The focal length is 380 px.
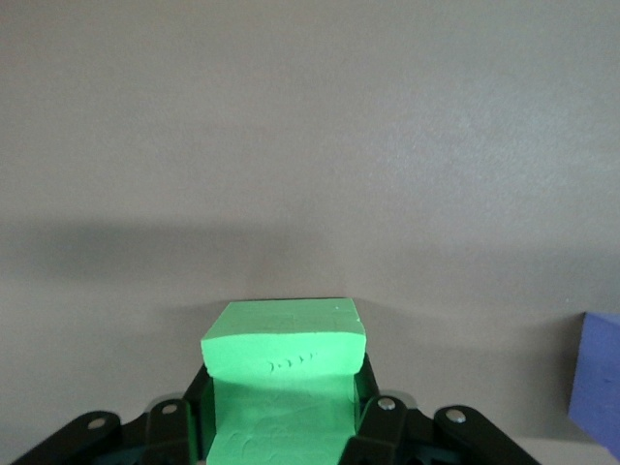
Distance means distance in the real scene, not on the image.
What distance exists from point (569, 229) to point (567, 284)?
2.9cm

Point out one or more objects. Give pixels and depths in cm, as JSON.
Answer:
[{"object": "purple block", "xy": [598, 379], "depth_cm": 18.5}, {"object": "green block", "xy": [284, 373], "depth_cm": 13.2}]

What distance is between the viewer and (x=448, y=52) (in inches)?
7.34

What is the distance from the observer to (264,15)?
0.186 m

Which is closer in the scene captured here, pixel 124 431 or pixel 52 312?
pixel 124 431

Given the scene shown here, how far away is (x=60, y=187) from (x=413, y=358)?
0.682 feet

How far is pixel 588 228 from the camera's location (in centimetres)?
19.4

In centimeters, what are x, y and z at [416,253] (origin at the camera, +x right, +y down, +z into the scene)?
(5.4, 1.0, 19.6)

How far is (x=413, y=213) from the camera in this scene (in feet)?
0.637

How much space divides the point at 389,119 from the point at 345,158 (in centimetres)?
3.0

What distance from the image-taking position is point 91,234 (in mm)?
197

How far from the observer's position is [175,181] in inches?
7.63

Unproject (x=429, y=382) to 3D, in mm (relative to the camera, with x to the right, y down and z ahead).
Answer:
(64, 80, 203)

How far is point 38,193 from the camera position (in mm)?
195

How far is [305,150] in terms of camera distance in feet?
0.628

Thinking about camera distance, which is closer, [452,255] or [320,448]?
[320,448]

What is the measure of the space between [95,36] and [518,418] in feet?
0.987

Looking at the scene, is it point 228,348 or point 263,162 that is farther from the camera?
point 263,162
